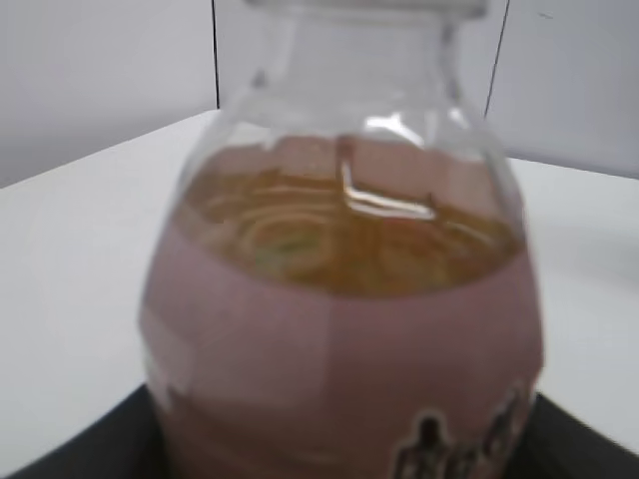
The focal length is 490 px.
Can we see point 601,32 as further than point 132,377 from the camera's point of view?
Yes

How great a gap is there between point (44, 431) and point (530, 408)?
21.1 cm

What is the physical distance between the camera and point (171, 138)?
0.570 metres

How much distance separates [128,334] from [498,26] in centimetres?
49.9

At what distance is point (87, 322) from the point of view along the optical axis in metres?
0.280

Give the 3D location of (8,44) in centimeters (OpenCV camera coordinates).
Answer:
(-30.5, -17.5, 48.5)

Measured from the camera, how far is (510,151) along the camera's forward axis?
601 mm

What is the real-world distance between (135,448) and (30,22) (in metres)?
0.552

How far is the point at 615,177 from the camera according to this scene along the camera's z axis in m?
0.545

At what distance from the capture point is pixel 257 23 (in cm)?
69.2

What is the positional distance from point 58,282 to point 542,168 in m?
0.494

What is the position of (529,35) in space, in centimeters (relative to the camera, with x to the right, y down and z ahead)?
(22.9, -20.5, 54.1)

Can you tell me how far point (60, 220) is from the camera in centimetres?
38.3

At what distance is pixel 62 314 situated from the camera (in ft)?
0.933

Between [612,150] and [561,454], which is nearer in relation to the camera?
[561,454]

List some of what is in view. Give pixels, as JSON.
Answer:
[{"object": "bottle", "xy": [340, 299]}]

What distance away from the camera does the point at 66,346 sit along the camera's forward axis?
26.2 centimetres
